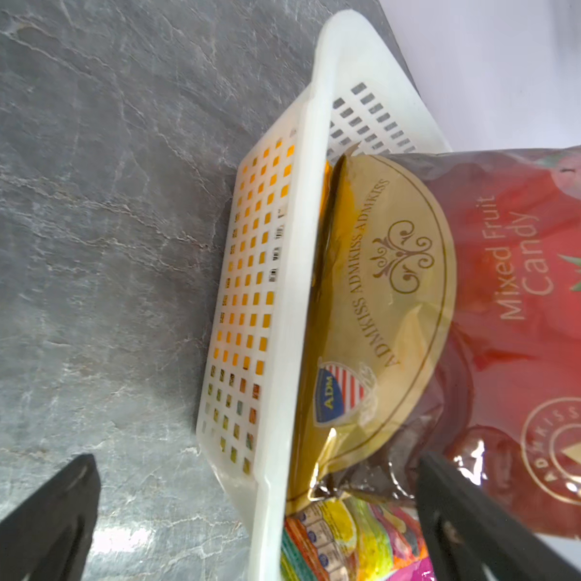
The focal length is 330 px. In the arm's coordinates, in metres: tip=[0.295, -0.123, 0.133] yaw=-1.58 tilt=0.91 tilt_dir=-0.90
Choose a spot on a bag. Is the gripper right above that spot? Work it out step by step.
Bag: pixel (487, 312)
Where the gripper would land: (100, 394)
Offset right in the image ≈ 0.086 m
Offset up in the image ≈ 0.042 m
Image right, in the arm's axes = (cos(yaw), sin(yaw)) = (cos(-1.58), sin(-1.58)) = (-0.009, -1.000)
Image up, in the arm's axes = (-sin(yaw), cos(yaw)) = (1.000, -0.009)
Move = offset right · image right + offset up · image up = 0.086 · (-0.009, -1.000) + 0.042 · (1.000, -0.009) = (0.041, -0.086) m
New position = tip + move = (0.295, -0.123) + (0.041, -0.086) = (0.336, -0.209) m
Distance to move = √(0.041² + (-0.086)²) = 0.095 m
Lined up (within 0.02 m)? 0.095 ≥ 0.02, so no
